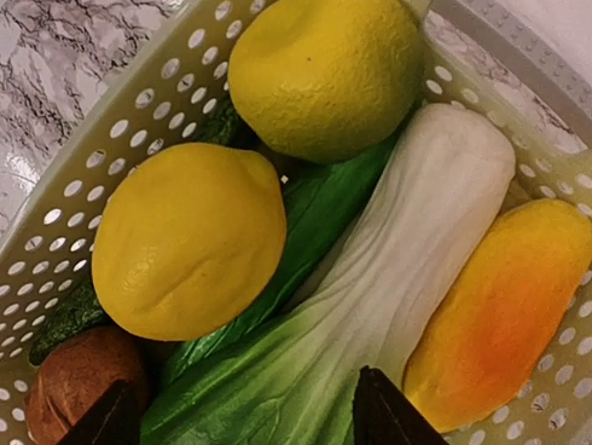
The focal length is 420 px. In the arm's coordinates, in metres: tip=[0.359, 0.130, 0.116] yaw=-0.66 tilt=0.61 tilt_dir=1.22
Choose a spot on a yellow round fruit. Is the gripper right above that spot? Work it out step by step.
Yellow round fruit: at (190, 242)
Going straight down, the gripper lands at: (271, 346)
Offset right in the image ≈ -0.023 m
Offset up in the image ≈ 0.039 m
Image right, in the arm's axes = (cos(yaw), sin(yaw)) = (cos(-0.66), sin(-0.66)) = (0.790, -0.613)
Image up, in the arm's axes = (-sin(yaw), cos(yaw)) = (0.613, 0.790)
Move = offset right × image right + offset up × image up = -0.023 × (0.790, -0.613) + 0.039 × (0.613, 0.790) = (0.006, 0.045) m
Goal = tip + move = (0.359, 0.130) + (0.006, 0.045) = (0.365, 0.175) m
Distance to move = √(0.006² + 0.045²) = 0.045 m
Lined up (within 0.02 m)? 0.045 ≥ 0.02, so no
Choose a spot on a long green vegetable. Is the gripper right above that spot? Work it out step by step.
Long green vegetable: at (324, 200)
Going straight down, the gripper lands at: (271, 346)
Offset right in the image ≈ 0.019 m
Offset up in the image ≈ 0.055 m
Image right, in the arm's axes = (cos(yaw), sin(yaw)) = (cos(-0.66), sin(-0.66)) = (0.790, -0.613)
Image up, in the arm's axes = (-sin(yaw), cos(yaw)) = (0.613, 0.790)
Move = offset right × image right + offset up × image up = 0.019 × (0.790, -0.613) + 0.055 × (0.613, 0.790) = (0.049, 0.032) m
Goal = tip + move = (0.359, 0.130) + (0.049, 0.032) = (0.408, 0.162) m
Distance to move = √(0.049² + 0.032²) = 0.059 m
Lined up (within 0.02 m)? 0.059 ≥ 0.02, so no
